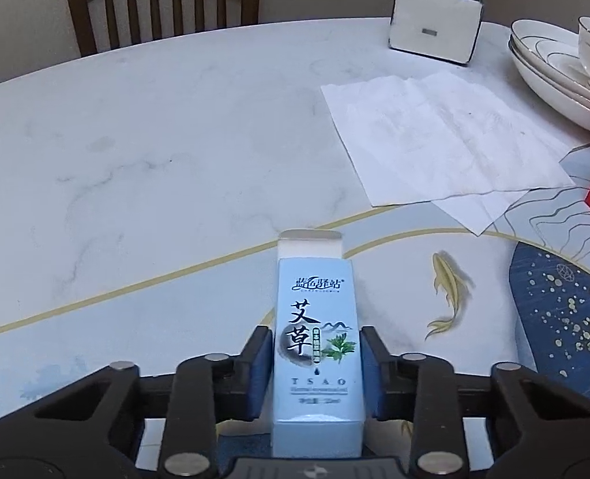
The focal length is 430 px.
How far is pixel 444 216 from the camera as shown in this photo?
0.238 meters

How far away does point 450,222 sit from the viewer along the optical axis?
0.770 feet

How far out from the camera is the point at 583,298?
0.199m

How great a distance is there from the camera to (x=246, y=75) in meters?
0.343

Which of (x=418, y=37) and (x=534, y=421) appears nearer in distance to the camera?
(x=534, y=421)

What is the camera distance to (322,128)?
29.2 cm

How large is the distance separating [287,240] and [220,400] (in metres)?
0.088

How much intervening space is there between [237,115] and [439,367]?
24.6cm

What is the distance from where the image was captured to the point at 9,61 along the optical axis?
81.0 cm

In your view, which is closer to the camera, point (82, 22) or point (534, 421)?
point (534, 421)

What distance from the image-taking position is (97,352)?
17.3 cm

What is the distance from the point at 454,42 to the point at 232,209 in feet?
0.957

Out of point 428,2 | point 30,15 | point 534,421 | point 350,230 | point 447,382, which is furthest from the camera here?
point 30,15

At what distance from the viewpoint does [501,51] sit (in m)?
0.431

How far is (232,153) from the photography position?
26.9cm

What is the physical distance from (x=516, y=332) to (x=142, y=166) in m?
0.234

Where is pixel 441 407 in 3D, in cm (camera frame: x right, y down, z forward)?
(2.8, 3.3, 7.5)

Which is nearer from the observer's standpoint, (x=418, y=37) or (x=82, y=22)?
(x=418, y=37)

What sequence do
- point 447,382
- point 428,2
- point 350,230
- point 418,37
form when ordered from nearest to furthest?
point 447,382 → point 350,230 → point 428,2 → point 418,37

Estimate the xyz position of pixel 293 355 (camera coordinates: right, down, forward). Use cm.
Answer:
(-0.1, 3.9, 14.0)

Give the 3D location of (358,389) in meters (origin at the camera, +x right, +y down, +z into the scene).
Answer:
(0.020, 0.048, 0.132)

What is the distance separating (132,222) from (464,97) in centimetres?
27.9

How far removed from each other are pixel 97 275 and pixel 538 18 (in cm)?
239.5
